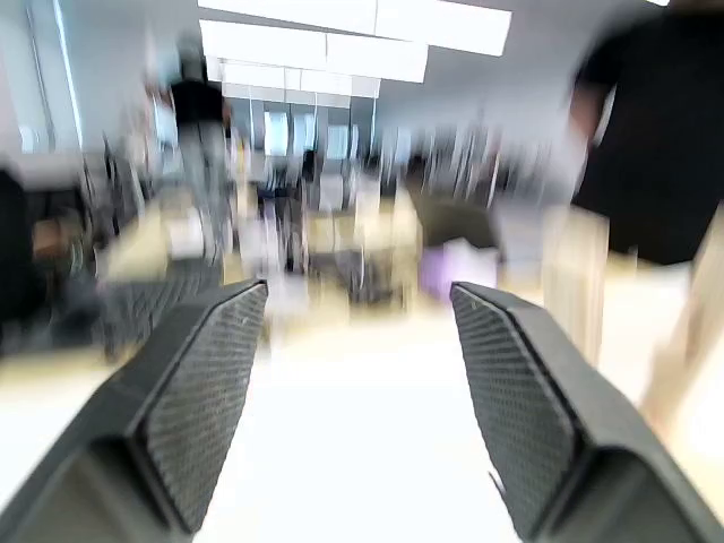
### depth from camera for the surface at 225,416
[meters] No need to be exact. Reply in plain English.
The distance from the camera to the surface at 225,416 is 0.08 meters.

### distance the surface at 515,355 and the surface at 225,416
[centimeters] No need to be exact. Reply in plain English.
The straight-line distance between the surface at 515,355 and the surface at 225,416 is 6 centimeters.

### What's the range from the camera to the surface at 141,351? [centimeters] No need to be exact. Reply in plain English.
The range from the camera to the surface at 141,351 is 6 centimeters.

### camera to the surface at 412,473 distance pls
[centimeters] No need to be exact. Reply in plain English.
The range from the camera to the surface at 412,473 is 31 centimeters.

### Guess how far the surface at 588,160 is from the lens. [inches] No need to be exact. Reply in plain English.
The camera sees the surface at 588,160 at a depth of 39 inches.

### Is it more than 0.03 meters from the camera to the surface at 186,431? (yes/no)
Yes.

